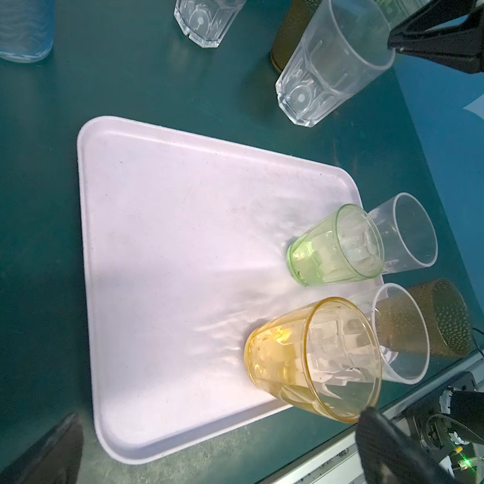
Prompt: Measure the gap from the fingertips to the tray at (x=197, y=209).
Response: 20.7 centimeters

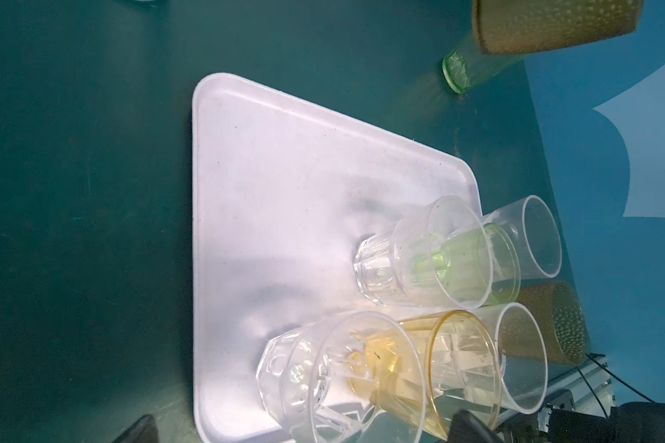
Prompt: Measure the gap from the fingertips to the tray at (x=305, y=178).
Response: 20.5 centimeters

